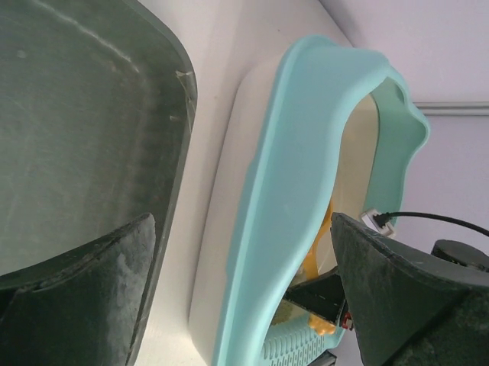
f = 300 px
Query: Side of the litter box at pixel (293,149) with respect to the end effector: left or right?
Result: right
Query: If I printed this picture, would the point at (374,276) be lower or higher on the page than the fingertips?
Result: lower
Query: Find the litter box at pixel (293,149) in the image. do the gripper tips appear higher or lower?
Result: lower
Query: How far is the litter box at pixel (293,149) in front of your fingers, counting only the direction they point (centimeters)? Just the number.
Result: 14.1
